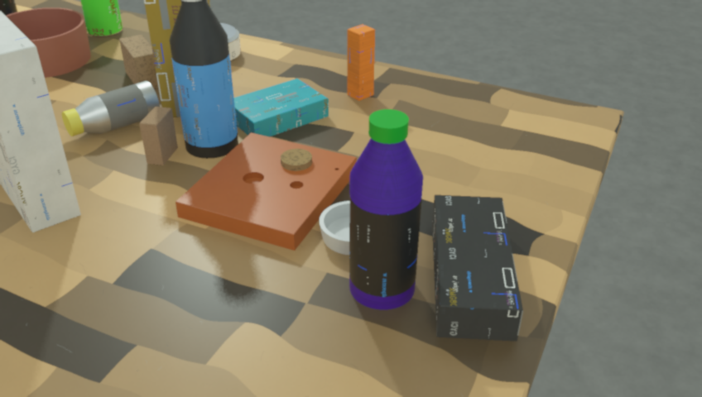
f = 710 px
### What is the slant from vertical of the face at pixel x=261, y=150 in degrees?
Around 90 deg

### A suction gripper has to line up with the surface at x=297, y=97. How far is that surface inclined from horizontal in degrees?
Around 0 deg

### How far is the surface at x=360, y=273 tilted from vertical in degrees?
Around 0 deg

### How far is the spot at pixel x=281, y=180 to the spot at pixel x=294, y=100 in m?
Around 0.17 m

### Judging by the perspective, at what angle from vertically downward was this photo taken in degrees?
Around 55 deg

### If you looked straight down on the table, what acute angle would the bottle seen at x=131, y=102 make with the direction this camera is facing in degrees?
Around 51 deg

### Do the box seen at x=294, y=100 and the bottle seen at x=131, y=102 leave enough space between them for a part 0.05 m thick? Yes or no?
Yes

